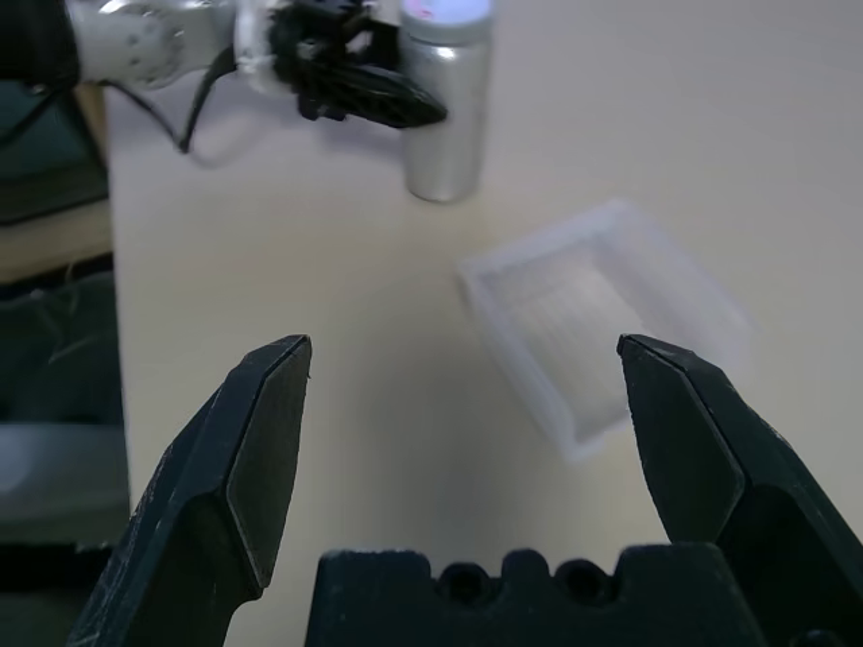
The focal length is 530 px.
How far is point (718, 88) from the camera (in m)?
0.414
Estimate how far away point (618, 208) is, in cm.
32.1
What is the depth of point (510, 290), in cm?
30.0
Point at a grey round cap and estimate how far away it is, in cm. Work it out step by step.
Position in the image: (429, 20)
Opposite edges: (402, 22), (491, 22)
Apparent size = 491 - 402 = 89 px
Real size: about 4.7 cm
Distance = focal length * real size / apparent size = 530 * 4.7 / 89 = 28.0 cm
